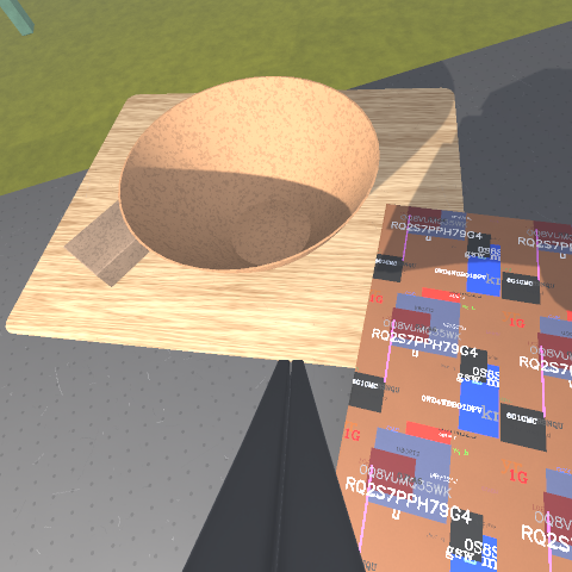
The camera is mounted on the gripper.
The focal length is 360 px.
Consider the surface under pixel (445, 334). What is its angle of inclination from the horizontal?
0 deg
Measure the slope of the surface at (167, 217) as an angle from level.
58 deg
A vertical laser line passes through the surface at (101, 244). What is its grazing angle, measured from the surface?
90 deg
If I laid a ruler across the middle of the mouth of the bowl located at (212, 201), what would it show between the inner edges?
17.2 cm
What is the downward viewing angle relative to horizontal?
61 deg
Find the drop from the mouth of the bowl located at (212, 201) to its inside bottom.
8.2 cm
